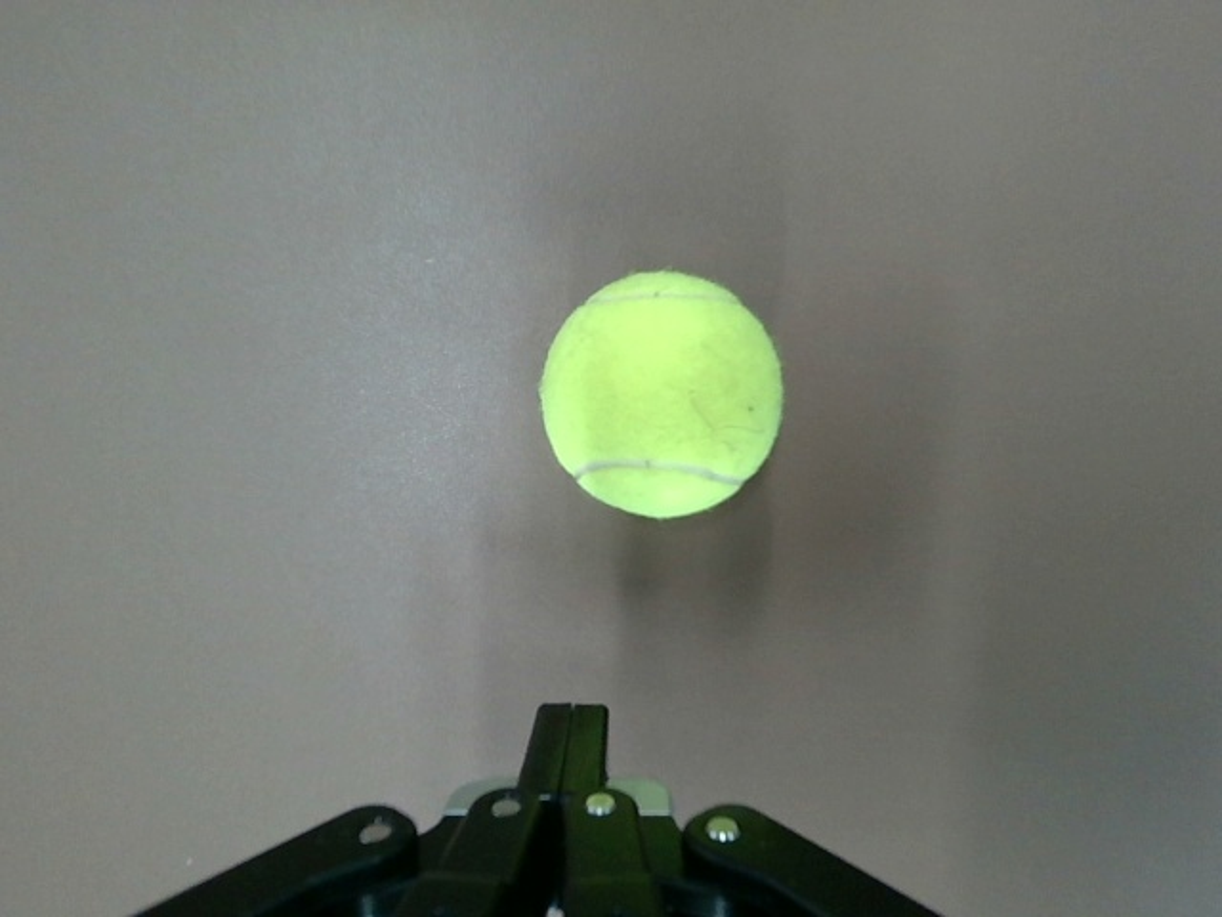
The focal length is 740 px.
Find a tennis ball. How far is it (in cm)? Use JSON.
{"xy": [659, 386], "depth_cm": 18.6}
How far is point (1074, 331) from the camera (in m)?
0.239
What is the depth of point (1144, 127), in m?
0.234
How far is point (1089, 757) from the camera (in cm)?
25.3
